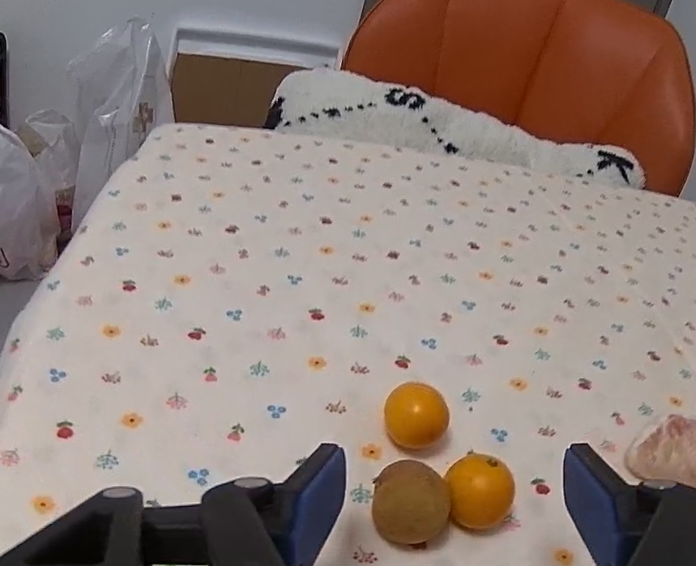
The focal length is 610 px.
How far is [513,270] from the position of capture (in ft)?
1.131

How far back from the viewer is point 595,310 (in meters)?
0.326

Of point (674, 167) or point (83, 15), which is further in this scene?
point (83, 15)

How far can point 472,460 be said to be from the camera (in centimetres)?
19.5

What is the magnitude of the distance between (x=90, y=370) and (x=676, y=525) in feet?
0.701

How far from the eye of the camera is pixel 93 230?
302 millimetres

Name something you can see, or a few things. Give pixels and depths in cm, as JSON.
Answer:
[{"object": "kiwi", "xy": [412, 502], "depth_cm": 17.8}, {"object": "counter", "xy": [383, 275], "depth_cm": 31.7}]

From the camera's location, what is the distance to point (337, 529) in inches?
7.37

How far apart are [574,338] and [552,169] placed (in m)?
0.465

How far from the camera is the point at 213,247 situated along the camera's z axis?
1.017 feet

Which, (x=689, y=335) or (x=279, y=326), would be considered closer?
(x=279, y=326)

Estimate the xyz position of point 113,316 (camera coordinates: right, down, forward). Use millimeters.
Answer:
(-104, 14, 253)

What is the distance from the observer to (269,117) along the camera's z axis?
29.64 inches

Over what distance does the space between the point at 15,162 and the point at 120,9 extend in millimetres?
551

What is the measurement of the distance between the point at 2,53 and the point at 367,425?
1708 mm

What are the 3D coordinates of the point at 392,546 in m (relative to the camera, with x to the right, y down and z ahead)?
(0.012, 0.086, 0.185)

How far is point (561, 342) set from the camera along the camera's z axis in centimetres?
29.3

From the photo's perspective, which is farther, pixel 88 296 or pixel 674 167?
pixel 674 167
